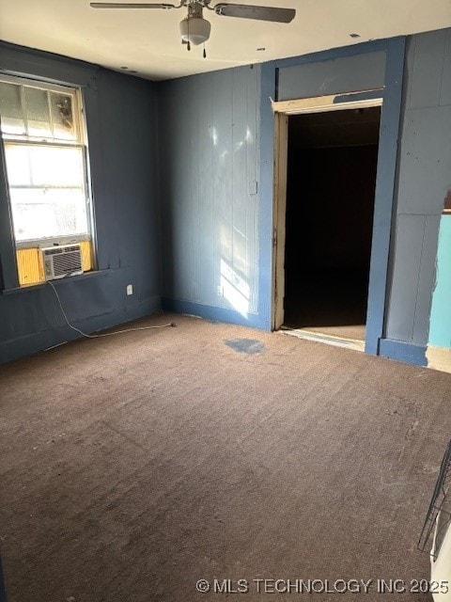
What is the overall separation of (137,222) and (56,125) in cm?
123

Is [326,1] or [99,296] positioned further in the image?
[99,296]

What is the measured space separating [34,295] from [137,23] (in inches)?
89.6

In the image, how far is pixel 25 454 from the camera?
2.41m

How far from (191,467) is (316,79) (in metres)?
3.20

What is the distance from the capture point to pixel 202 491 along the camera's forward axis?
2.12 metres

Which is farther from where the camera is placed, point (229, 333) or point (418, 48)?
point (229, 333)

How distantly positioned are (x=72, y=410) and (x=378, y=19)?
3.25 meters

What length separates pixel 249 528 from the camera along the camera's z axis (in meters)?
1.90

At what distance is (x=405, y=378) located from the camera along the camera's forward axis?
3.32 meters

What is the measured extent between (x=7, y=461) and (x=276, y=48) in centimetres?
347

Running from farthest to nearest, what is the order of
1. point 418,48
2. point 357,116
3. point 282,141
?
point 357,116 → point 282,141 → point 418,48

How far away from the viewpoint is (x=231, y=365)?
3.59 metres

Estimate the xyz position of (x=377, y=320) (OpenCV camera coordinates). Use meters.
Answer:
(1.29, 0.16, 3.72)

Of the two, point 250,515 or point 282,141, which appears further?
point 282,141

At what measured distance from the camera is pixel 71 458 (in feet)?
7.79

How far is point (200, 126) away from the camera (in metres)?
4.46

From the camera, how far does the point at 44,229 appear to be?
153 inches

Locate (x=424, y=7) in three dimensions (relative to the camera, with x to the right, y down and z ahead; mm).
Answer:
(1216, -1791, 2684)

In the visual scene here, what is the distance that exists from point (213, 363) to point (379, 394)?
130 centimetres

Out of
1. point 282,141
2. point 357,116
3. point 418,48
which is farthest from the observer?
point 357,116

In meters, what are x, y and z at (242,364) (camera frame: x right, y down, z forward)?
(0.14, 0.52, 3.61)

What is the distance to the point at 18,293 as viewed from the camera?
368 centimetres
